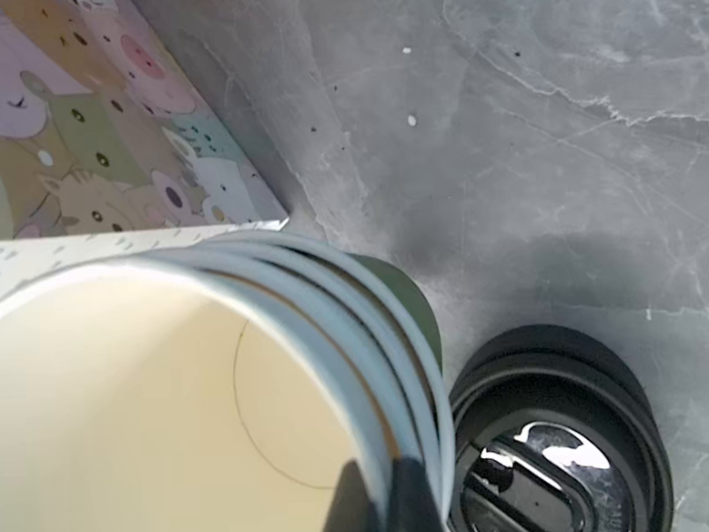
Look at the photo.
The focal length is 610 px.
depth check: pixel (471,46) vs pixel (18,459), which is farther pixel (471,46)
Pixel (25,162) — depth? about 18.1cm
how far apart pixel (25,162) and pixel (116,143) about 4.8cm
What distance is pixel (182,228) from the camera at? about 23.3cm
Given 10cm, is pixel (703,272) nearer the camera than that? no
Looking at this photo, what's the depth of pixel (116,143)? about 22.7cm
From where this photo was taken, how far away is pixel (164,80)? about 30.6cm
